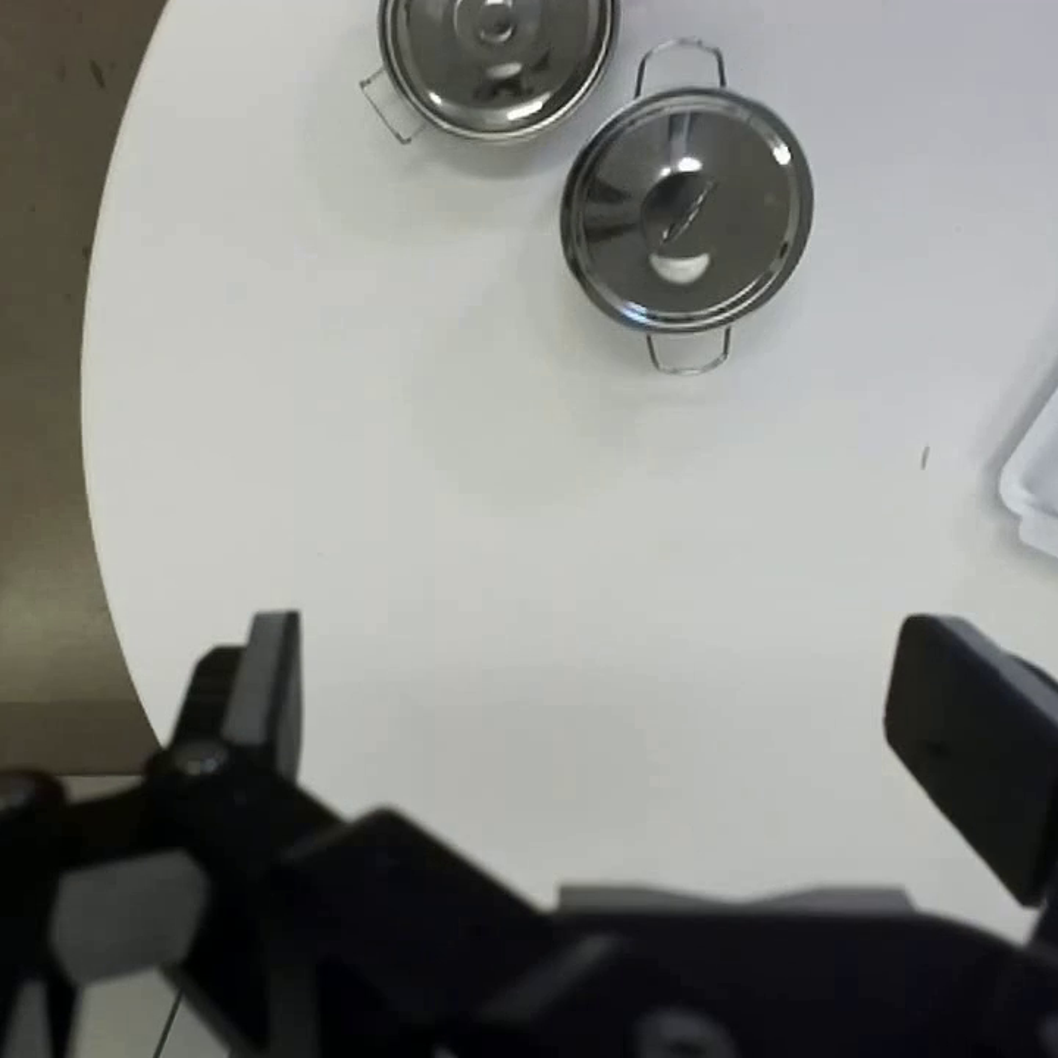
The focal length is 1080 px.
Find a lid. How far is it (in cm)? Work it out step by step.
Location: (495, 60)
Edges: (387, 69), (601, 69)
Size in pixels = 601 - 387 = 214 px
Physical size ≈ 9.2 cm
Depth = focal length · physical size / size in pixels = 1080 · 9.2 / 214 = 46.4 cm
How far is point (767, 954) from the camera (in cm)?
9.1
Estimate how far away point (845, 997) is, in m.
0.087
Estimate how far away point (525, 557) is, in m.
0.564
